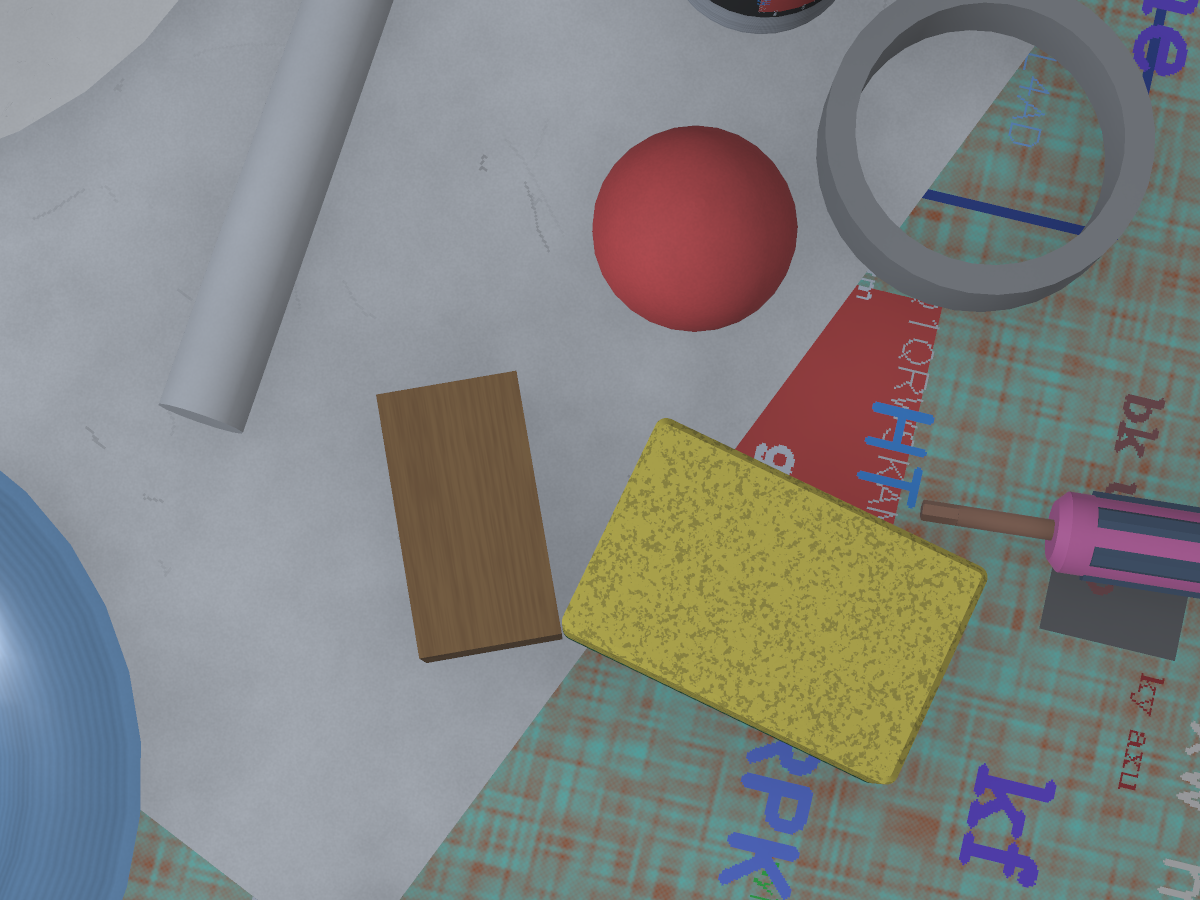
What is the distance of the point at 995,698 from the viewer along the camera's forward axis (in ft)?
2.044

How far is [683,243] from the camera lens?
0.584 m

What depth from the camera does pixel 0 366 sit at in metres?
0.633

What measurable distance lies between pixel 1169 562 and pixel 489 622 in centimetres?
18.7

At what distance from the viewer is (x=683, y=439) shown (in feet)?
1.951

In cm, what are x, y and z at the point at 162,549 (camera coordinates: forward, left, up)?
(62.6, 12.4, -2.8)

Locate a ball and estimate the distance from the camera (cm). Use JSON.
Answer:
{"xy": [694, 228], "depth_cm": 58.3}

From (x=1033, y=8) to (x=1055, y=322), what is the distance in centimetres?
9.0

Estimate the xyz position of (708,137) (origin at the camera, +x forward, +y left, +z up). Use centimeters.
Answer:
(59.5, -2.9, 8.4)

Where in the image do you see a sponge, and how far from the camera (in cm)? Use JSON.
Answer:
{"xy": [774, 603], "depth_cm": 58.9}

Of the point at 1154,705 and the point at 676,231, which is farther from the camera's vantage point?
the point at 1154,705

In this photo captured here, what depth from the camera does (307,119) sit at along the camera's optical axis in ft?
2.026

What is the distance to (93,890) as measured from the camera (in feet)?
1.963

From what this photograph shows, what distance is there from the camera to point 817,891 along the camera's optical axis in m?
0.615

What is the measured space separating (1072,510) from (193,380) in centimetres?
24.5

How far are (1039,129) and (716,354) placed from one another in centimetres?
11.6

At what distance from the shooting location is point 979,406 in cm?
63.4
